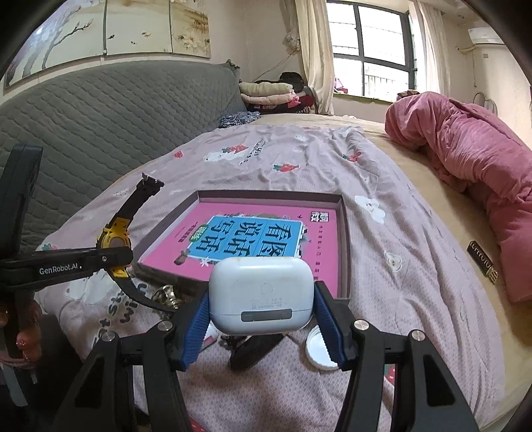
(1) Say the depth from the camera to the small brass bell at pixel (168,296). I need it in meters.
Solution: 0.213 meters
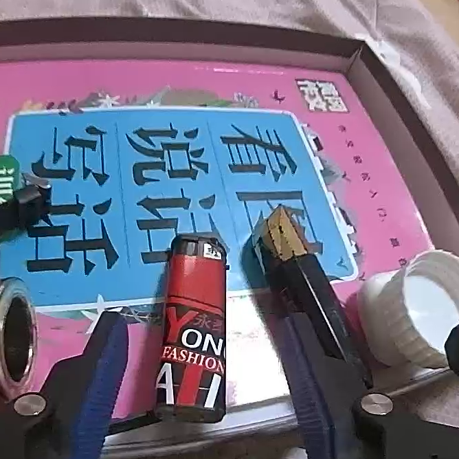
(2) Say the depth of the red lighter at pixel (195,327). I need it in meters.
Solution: 0.143 meters
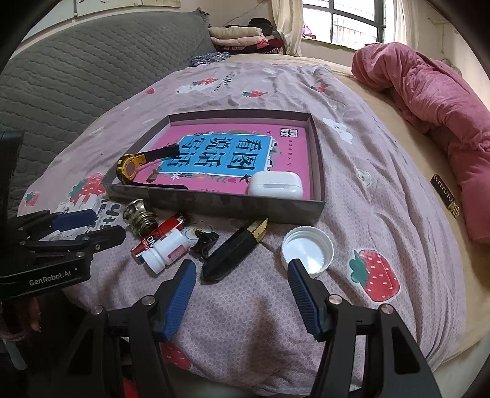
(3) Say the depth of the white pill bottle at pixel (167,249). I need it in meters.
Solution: 0.168 meters
